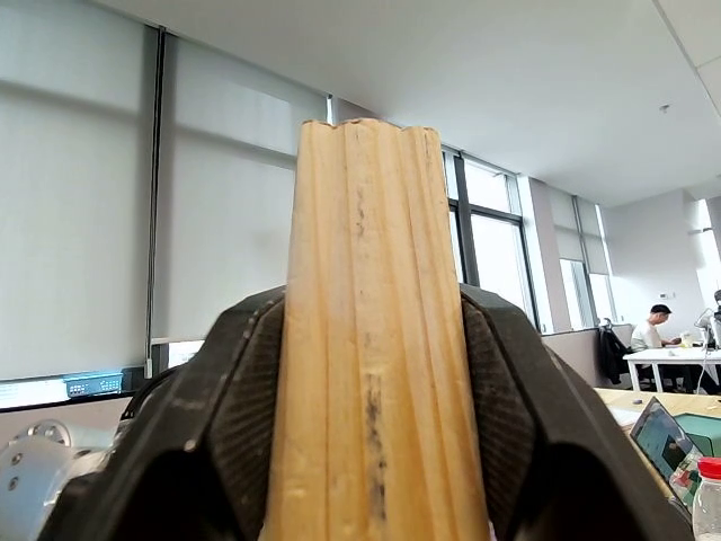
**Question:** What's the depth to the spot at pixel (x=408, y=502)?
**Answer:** Somewhere near 6.1 centimeters.

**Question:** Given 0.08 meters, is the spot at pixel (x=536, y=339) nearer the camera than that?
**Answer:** yes

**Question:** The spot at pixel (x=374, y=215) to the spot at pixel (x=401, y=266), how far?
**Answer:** Straight line: 1.5 centimeters.

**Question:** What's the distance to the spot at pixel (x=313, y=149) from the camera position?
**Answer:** The depth is 9.5 centimeters.

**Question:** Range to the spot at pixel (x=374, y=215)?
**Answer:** Somewhere near 8.6 centimeters.

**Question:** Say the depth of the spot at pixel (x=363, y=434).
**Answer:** Roughly 6.5 centimeters from the viewpoint.

